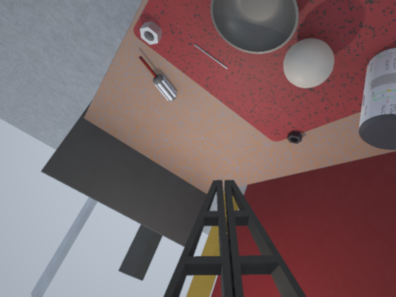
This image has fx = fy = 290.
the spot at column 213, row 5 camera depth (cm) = 38.9
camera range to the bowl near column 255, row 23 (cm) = 41.7
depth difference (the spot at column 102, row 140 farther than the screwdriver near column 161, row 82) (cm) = 34.8
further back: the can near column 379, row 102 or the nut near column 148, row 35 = nut
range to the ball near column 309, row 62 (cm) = 37.4
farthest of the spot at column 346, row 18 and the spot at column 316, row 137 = spot at column 316, row 137
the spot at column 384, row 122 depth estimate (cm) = 32.6
